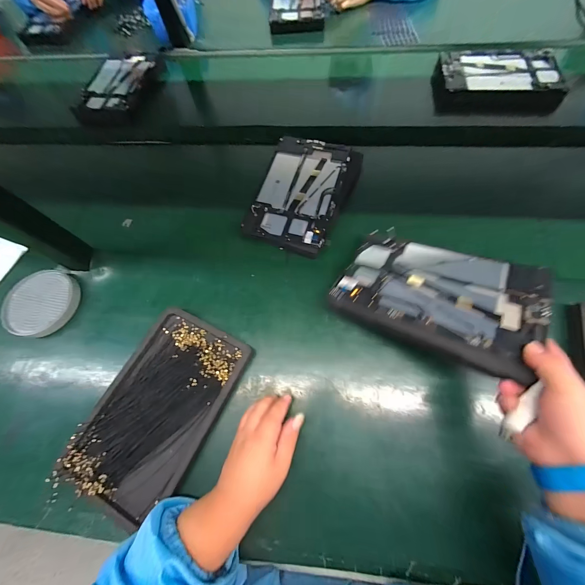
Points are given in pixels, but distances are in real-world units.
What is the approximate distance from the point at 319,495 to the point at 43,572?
1.579 m

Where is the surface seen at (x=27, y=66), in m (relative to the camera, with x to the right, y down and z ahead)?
(-0.860, -0.733, 0.826)

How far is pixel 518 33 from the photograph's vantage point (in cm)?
81.2

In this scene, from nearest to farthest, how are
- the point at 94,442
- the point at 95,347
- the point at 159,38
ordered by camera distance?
the point at 94,442 → the point at 95,347 → the point at 159,38

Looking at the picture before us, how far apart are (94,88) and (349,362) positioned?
0.845 metres

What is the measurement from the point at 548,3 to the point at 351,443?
1291 mm

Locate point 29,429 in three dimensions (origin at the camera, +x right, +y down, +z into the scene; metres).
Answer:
(-0.374, 0.195, 0.363)

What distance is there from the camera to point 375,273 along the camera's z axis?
0.376 m

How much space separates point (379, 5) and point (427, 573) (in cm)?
120.1

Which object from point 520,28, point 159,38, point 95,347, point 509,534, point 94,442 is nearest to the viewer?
point 509,534

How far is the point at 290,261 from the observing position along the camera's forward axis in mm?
435

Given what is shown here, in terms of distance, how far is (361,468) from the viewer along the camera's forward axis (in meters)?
0.321

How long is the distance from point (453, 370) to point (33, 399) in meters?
0.615

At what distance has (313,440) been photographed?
1.120 ft

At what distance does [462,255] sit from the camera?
14.72 inches

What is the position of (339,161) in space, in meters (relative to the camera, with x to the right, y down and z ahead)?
(0.090, -0.254, 0.494)

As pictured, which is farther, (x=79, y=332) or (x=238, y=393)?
(x=79, y=332)

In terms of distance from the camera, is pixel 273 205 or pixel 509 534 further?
pixel 273 205

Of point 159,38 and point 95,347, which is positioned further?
point 159,38

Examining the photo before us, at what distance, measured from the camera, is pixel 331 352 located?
1.248 feet

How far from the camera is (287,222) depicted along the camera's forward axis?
451mm

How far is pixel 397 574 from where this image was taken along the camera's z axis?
0.281 m

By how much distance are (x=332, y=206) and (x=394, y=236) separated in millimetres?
121
